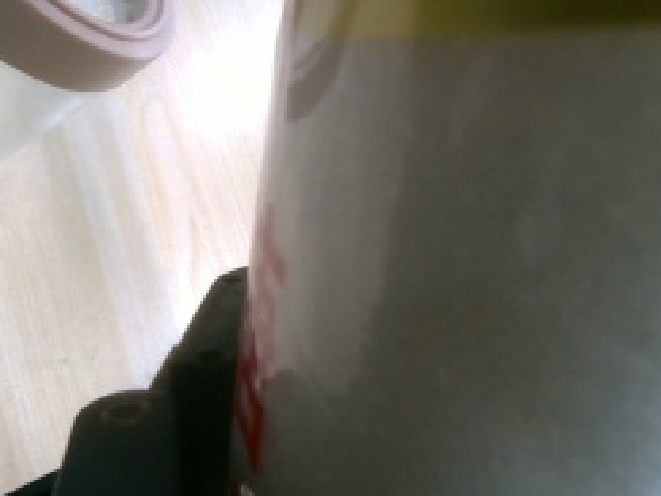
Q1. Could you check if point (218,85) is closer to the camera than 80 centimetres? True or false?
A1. true

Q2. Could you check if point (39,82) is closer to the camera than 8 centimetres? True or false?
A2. false

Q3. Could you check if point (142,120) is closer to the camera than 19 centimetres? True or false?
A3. false

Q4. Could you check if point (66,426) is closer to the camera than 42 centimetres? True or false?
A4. true

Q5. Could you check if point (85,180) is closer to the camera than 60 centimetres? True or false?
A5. true

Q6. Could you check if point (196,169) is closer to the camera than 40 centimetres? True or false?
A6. true

